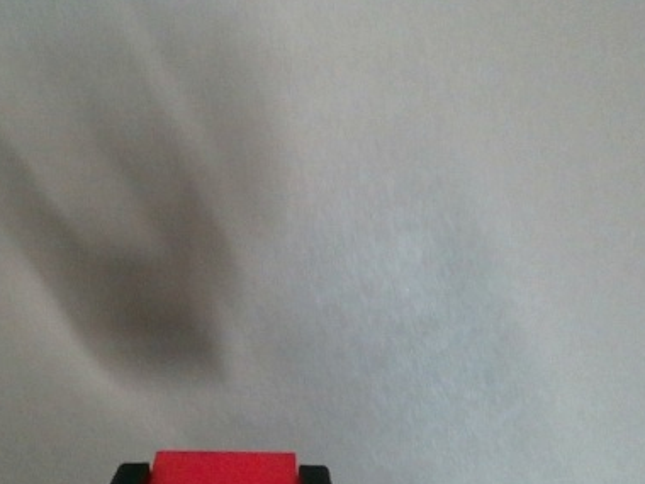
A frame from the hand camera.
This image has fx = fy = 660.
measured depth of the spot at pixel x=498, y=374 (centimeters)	20.9
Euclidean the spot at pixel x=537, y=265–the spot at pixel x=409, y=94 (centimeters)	6.4
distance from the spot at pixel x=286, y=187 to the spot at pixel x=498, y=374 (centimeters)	9.1
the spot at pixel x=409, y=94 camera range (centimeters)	17.4
